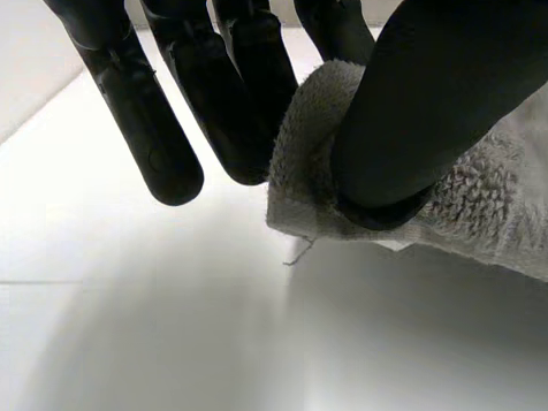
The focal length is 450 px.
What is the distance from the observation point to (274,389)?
20.2 centimetres

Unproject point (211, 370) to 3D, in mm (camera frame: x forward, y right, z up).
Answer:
(212, -28, -75)

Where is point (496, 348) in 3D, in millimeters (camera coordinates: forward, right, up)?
(209, 106, -68)

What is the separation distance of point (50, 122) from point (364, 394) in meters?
0.381

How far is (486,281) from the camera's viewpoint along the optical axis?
9.42 inches

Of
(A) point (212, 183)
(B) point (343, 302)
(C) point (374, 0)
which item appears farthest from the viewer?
(C) point (374, 0)

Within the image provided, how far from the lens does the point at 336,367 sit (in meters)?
0.208

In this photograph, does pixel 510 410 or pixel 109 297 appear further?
pixel 109 297

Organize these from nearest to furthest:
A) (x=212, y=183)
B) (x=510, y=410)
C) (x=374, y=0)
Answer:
1. (x=510, y=410)
2. (x=212, y=183)
3. (x=374, y=0)

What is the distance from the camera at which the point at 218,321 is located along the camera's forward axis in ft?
0.761

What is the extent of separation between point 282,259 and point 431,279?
8.3 cm

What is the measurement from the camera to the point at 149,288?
25.3 cm

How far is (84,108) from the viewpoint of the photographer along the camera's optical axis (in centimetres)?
45.1

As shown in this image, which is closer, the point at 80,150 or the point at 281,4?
the point at 80,150

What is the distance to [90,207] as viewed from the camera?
31.5 cm

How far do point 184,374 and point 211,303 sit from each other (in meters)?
0.040

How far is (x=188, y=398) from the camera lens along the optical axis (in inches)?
7.97

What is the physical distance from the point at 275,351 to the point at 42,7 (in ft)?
1.520

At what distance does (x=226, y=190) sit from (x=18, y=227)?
137 millimetres

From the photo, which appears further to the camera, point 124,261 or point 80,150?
point 80,150

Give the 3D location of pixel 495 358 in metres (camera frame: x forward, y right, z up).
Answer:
(0.205, 0.103, -0.071)

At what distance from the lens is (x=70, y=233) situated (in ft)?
0.972

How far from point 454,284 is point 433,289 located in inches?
0.48
